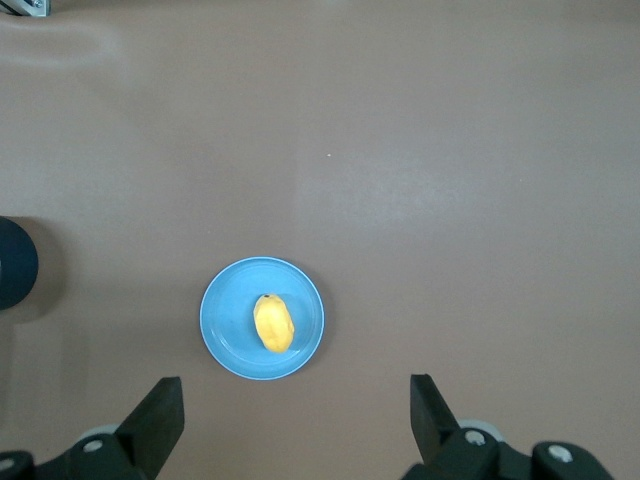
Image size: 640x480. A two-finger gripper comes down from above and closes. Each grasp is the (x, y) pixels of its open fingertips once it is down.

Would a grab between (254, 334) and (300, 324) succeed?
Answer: Yes

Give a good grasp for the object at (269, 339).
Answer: [[252, 327], [299, 316]]

